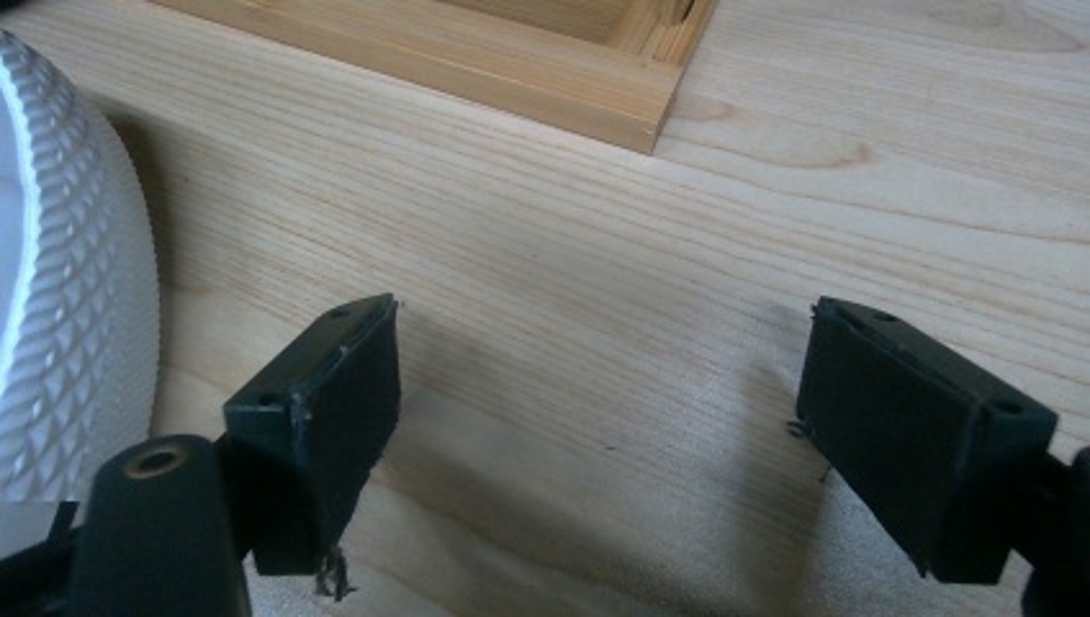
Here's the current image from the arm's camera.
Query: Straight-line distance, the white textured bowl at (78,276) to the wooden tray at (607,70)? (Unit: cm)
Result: 11.3 cm
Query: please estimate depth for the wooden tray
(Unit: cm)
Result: 13.4 cm
